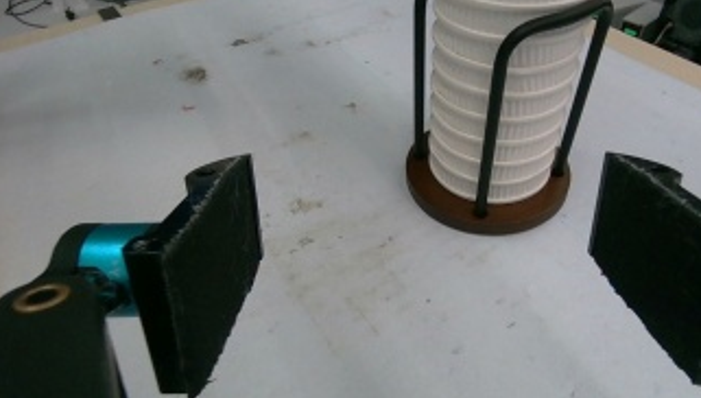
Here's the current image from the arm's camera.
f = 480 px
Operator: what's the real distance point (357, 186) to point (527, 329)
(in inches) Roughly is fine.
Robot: Around 6 inches, point to point.
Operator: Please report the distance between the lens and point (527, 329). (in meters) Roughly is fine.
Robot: The camera is 0.23 meters from point (527, 329).
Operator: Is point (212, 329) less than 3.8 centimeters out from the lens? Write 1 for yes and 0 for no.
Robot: 0
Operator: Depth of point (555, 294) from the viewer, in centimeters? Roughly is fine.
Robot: Looks like 25 centimeters.
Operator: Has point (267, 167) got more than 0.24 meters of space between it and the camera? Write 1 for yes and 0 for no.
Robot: 1
